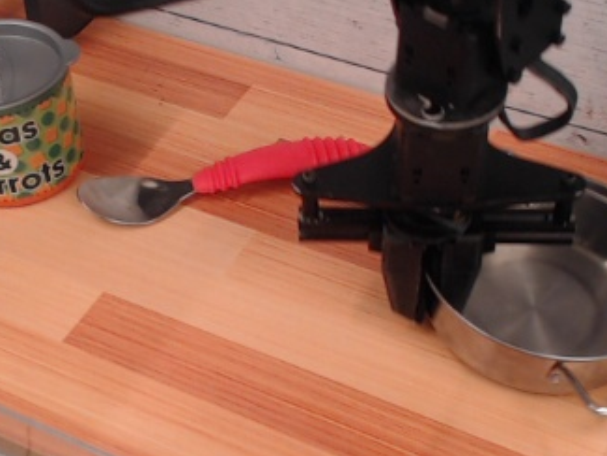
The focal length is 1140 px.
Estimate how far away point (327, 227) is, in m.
0.42
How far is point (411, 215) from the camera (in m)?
0.42
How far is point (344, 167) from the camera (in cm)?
41.7
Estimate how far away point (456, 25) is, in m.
0.34
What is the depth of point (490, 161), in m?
0.42
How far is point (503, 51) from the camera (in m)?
0.35
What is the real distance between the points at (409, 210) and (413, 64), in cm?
7.4
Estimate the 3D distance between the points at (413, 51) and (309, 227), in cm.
8.7
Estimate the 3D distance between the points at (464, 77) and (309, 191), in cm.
7.8
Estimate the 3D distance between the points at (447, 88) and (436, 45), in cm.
1.5
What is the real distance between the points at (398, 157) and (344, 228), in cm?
3.4
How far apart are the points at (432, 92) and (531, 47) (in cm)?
3.4
